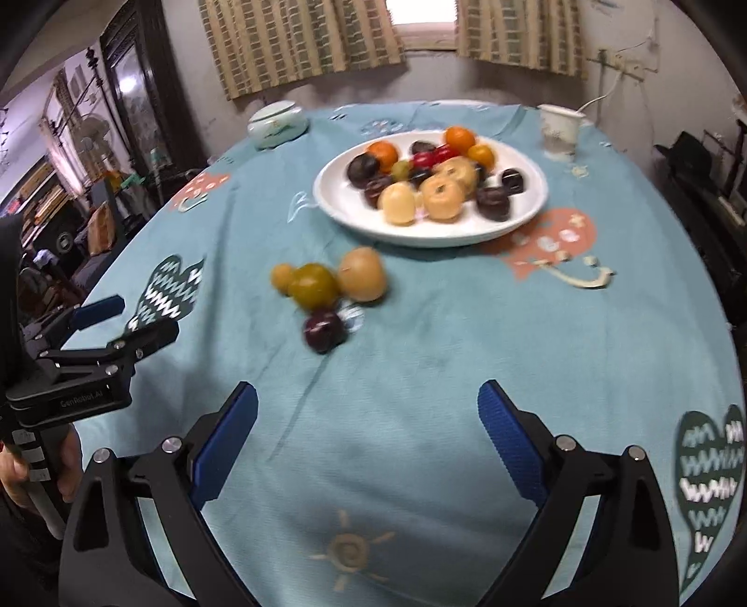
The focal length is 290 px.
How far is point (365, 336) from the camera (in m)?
0.205
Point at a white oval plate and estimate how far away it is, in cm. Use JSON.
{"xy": [335, 194], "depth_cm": 30.8}
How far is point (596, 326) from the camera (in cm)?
16.5
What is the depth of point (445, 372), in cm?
17.7
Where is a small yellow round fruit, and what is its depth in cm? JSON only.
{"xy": [281, 275], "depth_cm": 23.7}
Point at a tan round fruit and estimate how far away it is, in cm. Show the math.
Pixel: (362, 277)
Edges: (352, 250), (369, 301)
Apparent size = sqrt((369 - 352)^2 + (301 - 250)^2) = 54 px
Real size: about 4.0 cm
Depth = focal length * real size / apparent size = 290 * 4.0 / 54 = 21.5 cm
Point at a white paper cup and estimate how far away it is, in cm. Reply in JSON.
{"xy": [561, 123], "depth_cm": 27.9}
